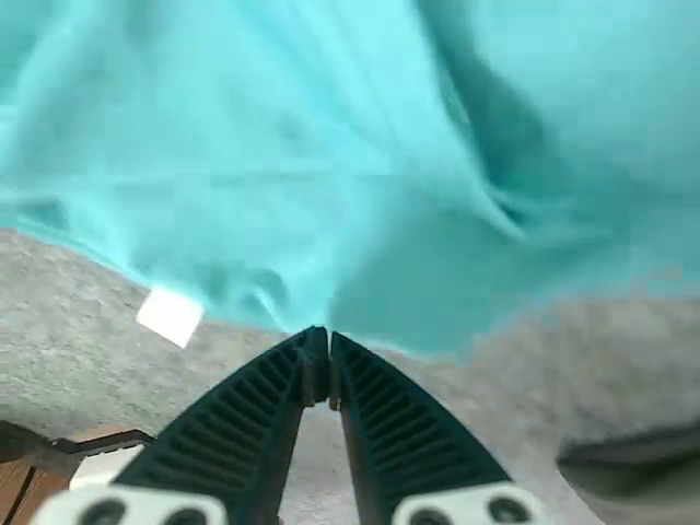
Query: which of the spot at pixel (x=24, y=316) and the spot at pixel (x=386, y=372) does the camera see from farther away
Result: The spot at pixel (x=24, y=316).
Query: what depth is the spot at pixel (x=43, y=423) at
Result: 10.0 in.
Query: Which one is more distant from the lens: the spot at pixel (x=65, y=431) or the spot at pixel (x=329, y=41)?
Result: The spot at pixel (x=65, y=431).
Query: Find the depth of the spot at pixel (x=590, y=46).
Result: 4.1 in.
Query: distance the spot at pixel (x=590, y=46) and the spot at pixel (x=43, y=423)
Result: 11.5 in.
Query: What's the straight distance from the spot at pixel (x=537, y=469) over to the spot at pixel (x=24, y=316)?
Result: 8.5 in.
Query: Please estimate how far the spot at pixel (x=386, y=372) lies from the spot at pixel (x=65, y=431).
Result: 8.8 in.
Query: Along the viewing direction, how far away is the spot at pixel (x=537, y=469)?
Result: 8.0 in.
